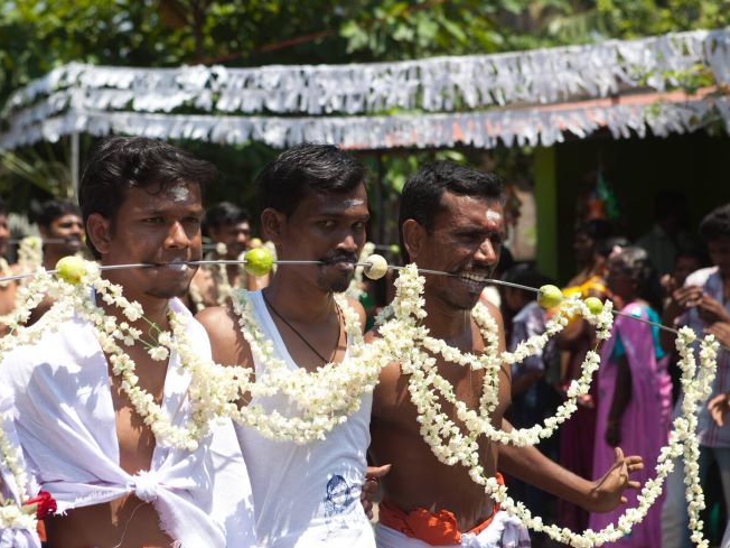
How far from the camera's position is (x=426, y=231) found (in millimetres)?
3981

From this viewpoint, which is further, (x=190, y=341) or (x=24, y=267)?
(x=24, y=267)

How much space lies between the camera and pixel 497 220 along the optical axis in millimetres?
3926

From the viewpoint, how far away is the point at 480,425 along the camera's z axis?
3.78 meters

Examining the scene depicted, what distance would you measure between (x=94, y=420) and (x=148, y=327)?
36 cm

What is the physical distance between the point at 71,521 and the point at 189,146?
846 cm

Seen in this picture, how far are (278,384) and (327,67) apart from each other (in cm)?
559

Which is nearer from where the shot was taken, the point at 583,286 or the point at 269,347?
the point at 269,347

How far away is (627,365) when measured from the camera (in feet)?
22.5

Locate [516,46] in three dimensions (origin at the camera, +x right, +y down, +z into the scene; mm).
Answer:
(1731, -2594, 13108)

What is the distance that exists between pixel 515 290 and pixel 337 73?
2256 mm

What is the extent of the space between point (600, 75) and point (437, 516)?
15.9 ft

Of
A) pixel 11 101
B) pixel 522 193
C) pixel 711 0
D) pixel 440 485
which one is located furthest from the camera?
pixel 522 193

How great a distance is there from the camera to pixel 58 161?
12.4m

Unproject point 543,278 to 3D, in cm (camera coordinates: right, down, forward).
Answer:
(118, 3, 761)

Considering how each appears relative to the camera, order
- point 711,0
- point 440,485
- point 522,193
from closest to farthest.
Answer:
point 440,485
point 711,0
point 522,193

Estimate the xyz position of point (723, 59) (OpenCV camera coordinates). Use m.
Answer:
(2.20, -1.31, 7.06)

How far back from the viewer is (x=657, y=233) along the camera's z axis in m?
9.91

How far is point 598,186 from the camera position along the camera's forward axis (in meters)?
10.5

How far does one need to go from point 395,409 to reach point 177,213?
3.33 ft

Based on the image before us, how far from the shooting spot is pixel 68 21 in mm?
12550

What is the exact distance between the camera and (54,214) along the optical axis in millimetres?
8179

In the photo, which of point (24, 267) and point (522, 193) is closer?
point (24, 267)
